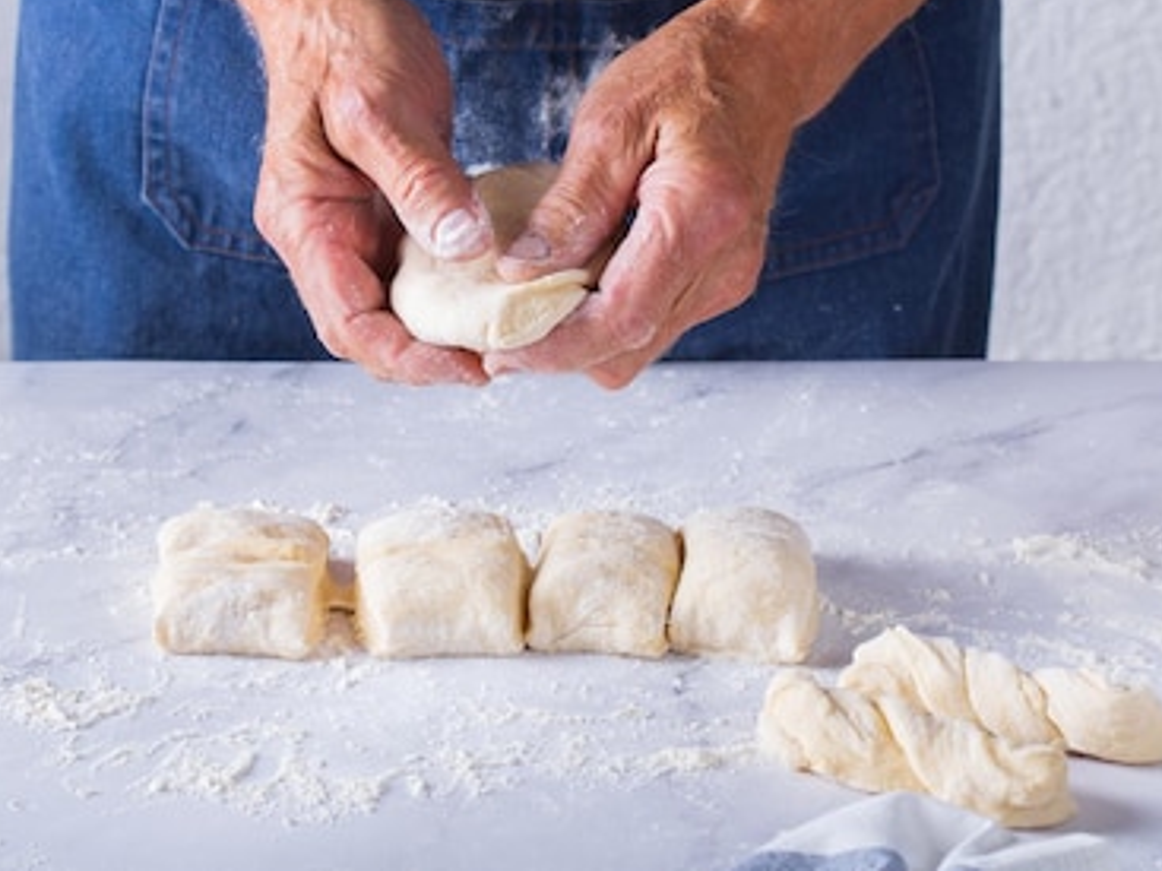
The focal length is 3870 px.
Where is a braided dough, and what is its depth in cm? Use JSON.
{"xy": [960, 726], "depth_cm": 145.3}
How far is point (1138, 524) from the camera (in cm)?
163.0
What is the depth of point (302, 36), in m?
1.627
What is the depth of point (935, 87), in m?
1.868
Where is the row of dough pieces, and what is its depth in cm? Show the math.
Position in the image: (489, 587)
Edge pixels: (153, 581), (818, 587)
Apparent span = √((818 - 153)² + (587 - 581)²) = 665 px
Actual span ≈ 26.4 cm
Depth = focal length × actual span / apparent span = 3870 × 26.4 / 665 = 153.6 cm
